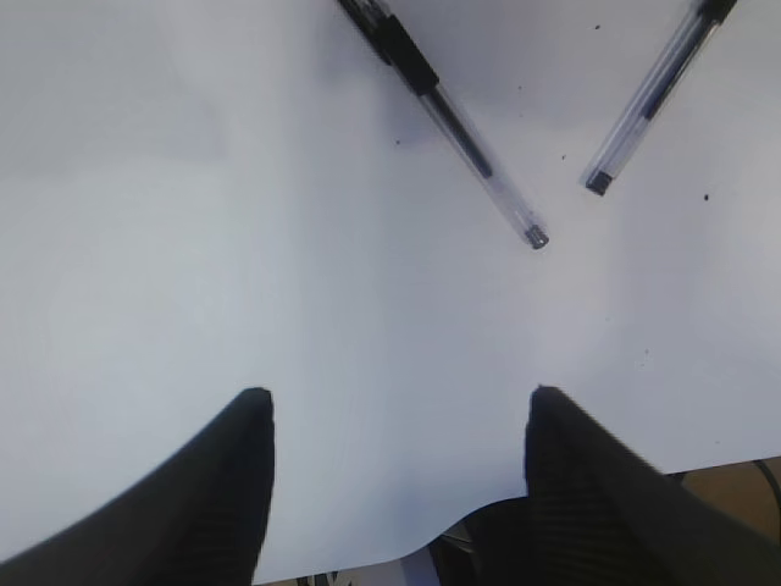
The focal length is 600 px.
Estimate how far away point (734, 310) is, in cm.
29.6
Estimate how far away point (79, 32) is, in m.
0.214
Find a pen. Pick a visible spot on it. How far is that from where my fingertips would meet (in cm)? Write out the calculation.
Where the fingertips would meet: at (402, 431), depth ≈ 12.0 cm
Pen: at (701, 23), depth ≈ 25.1 cm
Ahead = object depth − fingertip depth = 25.1 − 12.0 = 13.1 cm
Right of the fingertips ≈ 12.6 cm
Down from the fingertips ≈ -13.5 cm
Total distance = √(ahead² + right² + down²) = √(13.1² + 12.6² + (-13.5)²) = 22.6 cm
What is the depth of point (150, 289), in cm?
24.3
